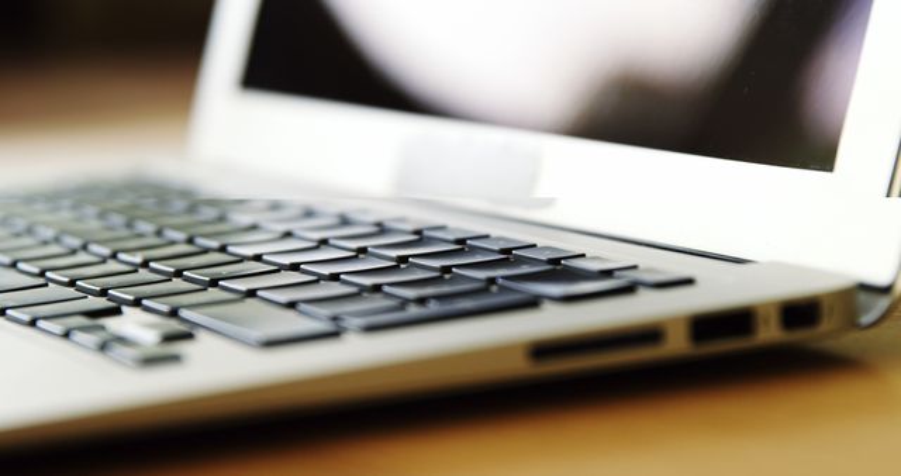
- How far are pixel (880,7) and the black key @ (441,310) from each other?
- 10.2 cm
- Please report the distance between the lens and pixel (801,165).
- 37.3 cm
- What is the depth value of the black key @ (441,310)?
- 32.7 cm
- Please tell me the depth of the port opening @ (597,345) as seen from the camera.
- 32.6 cm
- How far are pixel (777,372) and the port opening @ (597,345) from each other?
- 4.2 cm
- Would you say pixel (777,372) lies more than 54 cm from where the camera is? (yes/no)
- no
